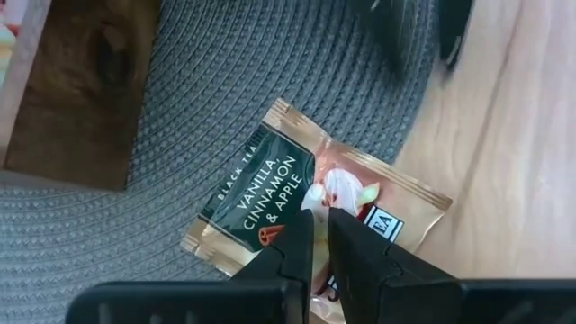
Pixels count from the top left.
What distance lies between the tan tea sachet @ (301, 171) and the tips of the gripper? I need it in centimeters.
2.1

